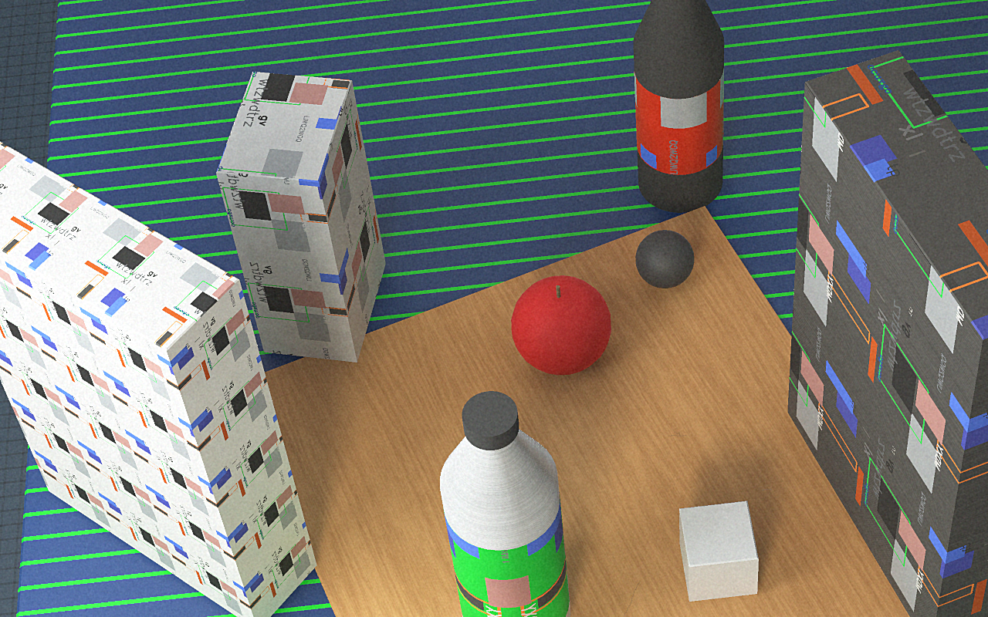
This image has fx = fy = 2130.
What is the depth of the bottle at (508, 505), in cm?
118.3
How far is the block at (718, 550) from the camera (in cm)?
129.2
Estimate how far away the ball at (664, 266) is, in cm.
143.2
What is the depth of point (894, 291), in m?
1.120
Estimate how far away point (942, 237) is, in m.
1.068
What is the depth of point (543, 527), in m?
1.186
